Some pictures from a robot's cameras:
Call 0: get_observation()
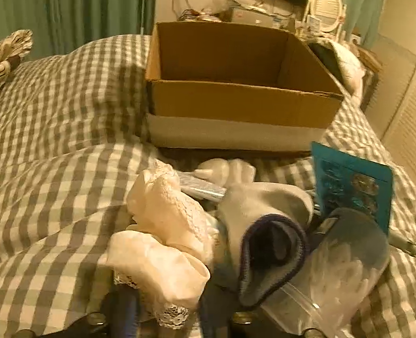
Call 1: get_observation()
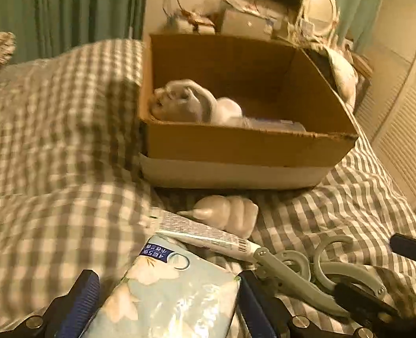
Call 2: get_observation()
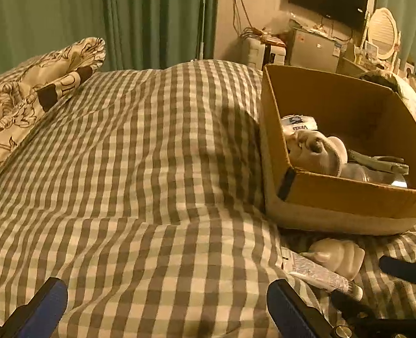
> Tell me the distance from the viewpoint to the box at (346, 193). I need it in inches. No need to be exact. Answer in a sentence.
It's roughly 7 inches from the lens.
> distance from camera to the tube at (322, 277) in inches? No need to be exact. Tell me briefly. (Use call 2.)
Close to 8 inches.
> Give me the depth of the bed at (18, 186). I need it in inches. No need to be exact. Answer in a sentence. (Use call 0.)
That's 7 inches.
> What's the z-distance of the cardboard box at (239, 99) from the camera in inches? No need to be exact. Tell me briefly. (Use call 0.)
9 inches, roughly.
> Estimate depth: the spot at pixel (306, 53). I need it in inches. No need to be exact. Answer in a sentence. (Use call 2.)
It's about 60 inches away.
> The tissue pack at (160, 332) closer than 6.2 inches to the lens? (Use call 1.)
Yes
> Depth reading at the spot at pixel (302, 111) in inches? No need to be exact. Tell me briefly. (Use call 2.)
Roughly 13 inches.
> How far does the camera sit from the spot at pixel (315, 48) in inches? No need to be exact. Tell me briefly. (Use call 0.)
Approximately 43 inches.
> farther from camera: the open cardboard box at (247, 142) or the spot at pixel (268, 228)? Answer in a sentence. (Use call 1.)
The spot at pixel (268, 228) is the more distant one.
